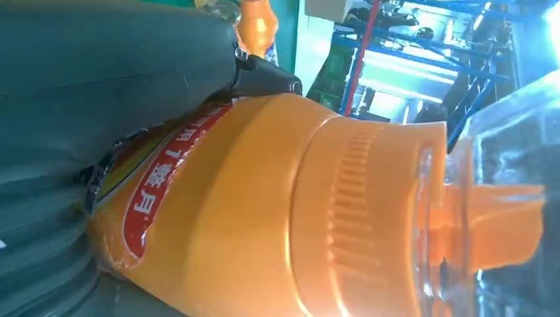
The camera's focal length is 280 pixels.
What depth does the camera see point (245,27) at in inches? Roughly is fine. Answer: 18 in
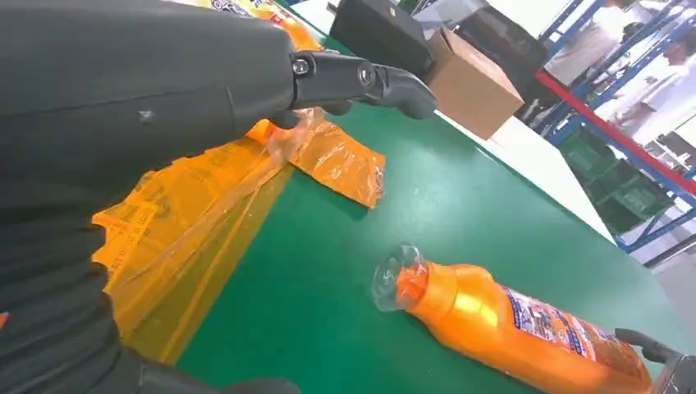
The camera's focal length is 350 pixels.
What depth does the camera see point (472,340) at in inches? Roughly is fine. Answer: 11 in
